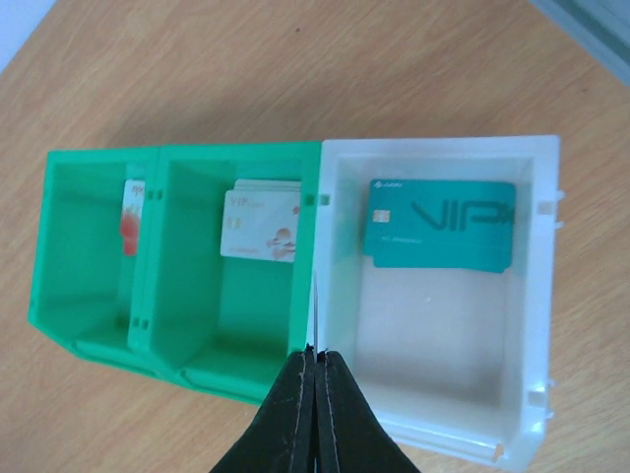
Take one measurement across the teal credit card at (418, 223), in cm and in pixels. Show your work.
Actual span ≈ 9.0 cm
Edges: (367, 221), (513, 228)
Span in the image = √((513 - 367)² + (228 - 221)²) = 146 px
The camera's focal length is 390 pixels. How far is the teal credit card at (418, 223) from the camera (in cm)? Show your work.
Distance from the camera = focal length · actual span / span in the image = 390 · 9.0 / 146 = 24.0 cm
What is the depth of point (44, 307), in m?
0.311
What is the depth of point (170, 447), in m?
0.342
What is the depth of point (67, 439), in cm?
38.9
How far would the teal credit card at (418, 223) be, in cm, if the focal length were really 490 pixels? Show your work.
Distance from the camera = focal length · actual span / span in the image = 490 · 9.0 / 146 = 30.2 cm
